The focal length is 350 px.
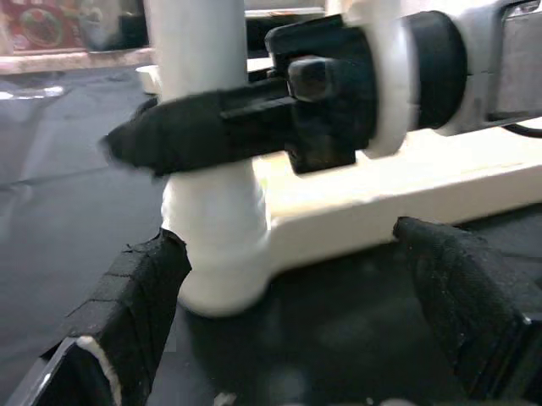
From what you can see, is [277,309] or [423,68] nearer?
[423,68]

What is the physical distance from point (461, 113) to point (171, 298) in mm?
134

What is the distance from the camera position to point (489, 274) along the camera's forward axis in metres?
0.069

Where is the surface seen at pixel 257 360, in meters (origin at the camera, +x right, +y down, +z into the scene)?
(-0.008, 0.075, 0.163)

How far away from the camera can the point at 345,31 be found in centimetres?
12.5

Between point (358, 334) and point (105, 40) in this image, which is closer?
point (358, 334)

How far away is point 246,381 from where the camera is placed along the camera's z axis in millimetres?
154

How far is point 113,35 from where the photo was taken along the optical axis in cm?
89.2

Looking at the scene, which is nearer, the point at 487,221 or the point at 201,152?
the point at 201,152

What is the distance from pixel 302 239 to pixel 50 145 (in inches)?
13.76

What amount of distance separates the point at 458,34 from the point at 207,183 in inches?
4.65

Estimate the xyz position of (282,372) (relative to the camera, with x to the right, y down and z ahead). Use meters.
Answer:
(0.004, 0.078, 0.158)

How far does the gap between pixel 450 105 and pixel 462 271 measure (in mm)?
91

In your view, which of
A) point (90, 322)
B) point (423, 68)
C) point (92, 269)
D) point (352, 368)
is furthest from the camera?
point (92, 269)

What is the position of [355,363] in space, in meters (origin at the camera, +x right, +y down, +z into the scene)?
(0.039, 0.077, 0.164)

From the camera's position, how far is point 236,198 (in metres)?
0.164

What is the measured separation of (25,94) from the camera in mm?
589

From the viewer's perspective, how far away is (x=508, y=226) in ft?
0.805

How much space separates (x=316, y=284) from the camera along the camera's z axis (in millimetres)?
204

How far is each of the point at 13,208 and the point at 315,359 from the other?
26.8cm

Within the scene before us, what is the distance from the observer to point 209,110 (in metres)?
0.133

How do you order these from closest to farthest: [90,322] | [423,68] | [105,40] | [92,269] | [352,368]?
1. [90,322]
2. [423,68]
3. [352,368]
4. [92,269]
5. [105,40]

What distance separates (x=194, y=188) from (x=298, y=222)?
61mm
